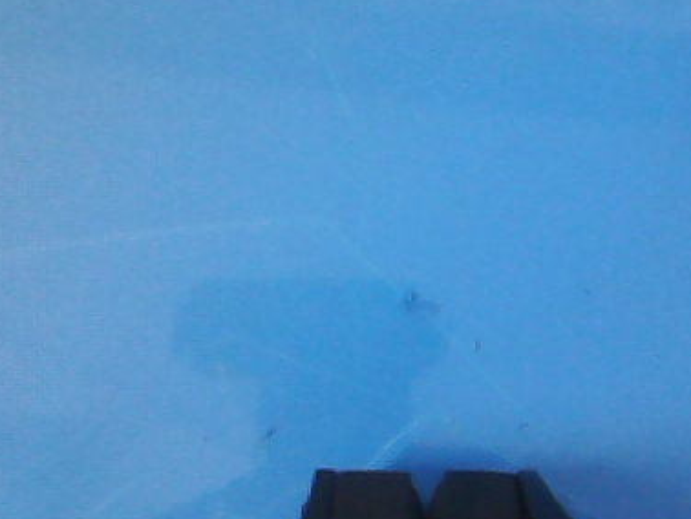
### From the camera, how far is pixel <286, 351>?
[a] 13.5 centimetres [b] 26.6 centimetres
[a]

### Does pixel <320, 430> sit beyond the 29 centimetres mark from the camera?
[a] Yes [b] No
[b]

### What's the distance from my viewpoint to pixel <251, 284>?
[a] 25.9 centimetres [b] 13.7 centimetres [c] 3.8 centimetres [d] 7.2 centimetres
[b]

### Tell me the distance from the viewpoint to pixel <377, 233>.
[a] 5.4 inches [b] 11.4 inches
[a]

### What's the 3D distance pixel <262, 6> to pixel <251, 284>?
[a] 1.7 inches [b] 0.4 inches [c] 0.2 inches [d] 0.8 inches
[a]

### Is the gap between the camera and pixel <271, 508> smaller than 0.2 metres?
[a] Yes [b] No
[a]

